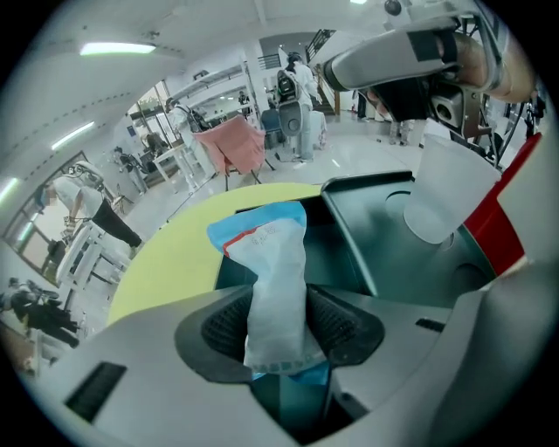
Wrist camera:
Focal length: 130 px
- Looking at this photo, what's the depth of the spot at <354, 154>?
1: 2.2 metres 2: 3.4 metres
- 1: 2.2 metres
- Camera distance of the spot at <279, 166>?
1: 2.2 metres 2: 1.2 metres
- 1: 2.2 metres
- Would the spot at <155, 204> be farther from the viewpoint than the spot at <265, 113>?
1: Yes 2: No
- 2: No
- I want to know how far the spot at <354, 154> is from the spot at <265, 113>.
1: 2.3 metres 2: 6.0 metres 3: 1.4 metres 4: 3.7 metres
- 1: 2.3 metres
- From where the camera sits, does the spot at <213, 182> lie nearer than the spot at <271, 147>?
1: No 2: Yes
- 2: Yes
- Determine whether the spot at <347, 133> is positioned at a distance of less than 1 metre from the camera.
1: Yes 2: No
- 2: No
